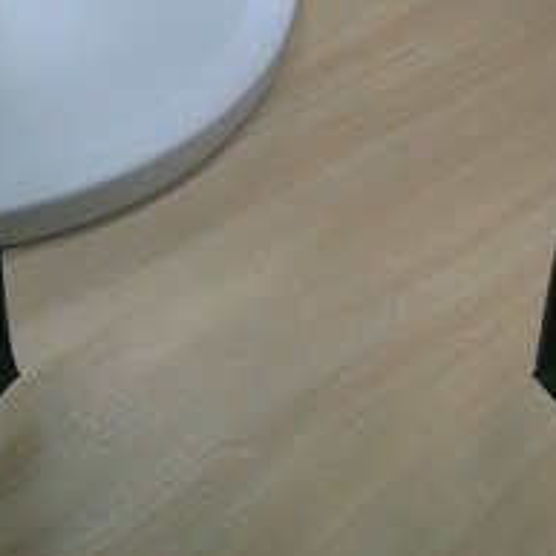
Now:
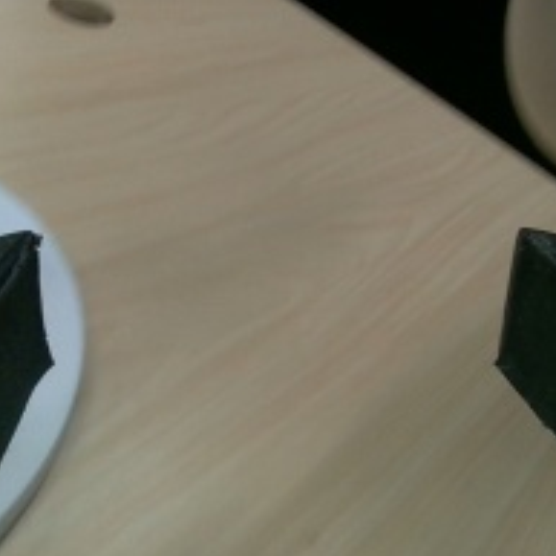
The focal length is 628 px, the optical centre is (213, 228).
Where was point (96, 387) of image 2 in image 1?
[309, 14]
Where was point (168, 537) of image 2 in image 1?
[410, 161]
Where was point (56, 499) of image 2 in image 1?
[279, 113]
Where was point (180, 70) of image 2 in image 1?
out of view
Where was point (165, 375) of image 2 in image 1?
[387, 10]
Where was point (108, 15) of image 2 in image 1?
out of view
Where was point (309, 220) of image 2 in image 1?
out of view
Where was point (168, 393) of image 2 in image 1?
[393, 26]
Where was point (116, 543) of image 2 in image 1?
[353, 159]
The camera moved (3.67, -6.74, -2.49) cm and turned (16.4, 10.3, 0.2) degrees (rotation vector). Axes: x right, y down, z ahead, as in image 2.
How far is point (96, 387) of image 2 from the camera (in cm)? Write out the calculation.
Match in image 1: (309, 14)
Lens distortion: small
Corrected for the turn = (309, 14) rotated by (-16.4, -10.3, -0.2) degrees = (192, 203)
Shift in y = 203 − 387 = -184 px
Pixels from centre = 203 − 228 = -25 px
Depth = (focal length × move down − pixels from centre × move ahead) ÷ shift = (628 × (-6.74) − (-25) × (-2.49)) ÷ (-184) = (-4232.72 − 62.25) ÷ (-184) = -4294.97 ÷ (-184) = 23.3 cm
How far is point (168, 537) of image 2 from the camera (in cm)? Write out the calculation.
Match in image 1: (410, 161)
Lens distortion: small
Corrected for the turn = (410, 161) rotated by (-16.4, -10.3, -0.2) degrees = (292, 341)
Shift in y = 341 − 537 = -196 px
Pixels from centre = 341 − 228 = 113 px
Depth = (focal length × move down − pixels from centre × move ahead) ÷ shift = (628 × (-6.74) − 113 × (-2.49)) ÷ (-196) = (-4232.72 − (-281.37)) ÷ (-196) = -3951.35 ÷ (-196) = 20.2 cm
